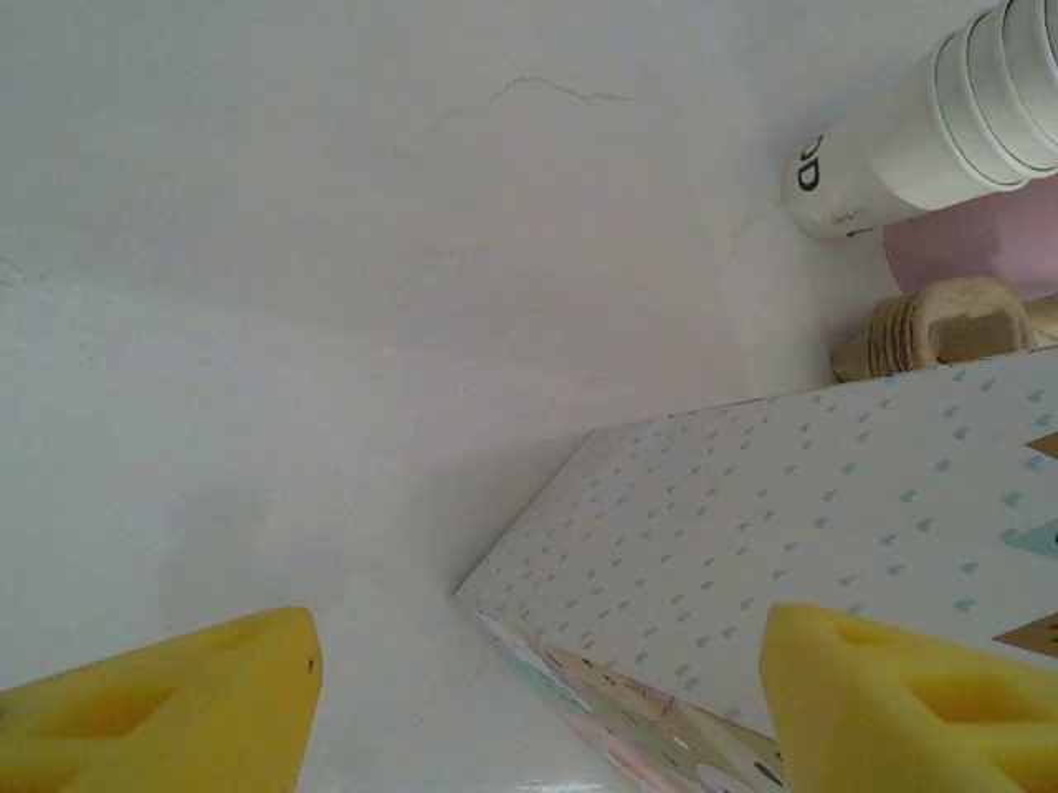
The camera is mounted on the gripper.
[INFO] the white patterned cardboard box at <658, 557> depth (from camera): 197 millimetres
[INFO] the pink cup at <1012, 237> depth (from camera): 385 millimetres
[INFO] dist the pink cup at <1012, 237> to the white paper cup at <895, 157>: 108 millimetres
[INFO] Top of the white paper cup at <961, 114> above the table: 120 millimetres
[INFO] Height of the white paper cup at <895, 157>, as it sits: 103 millimetres
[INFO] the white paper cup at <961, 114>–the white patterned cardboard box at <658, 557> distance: 272 millimetres
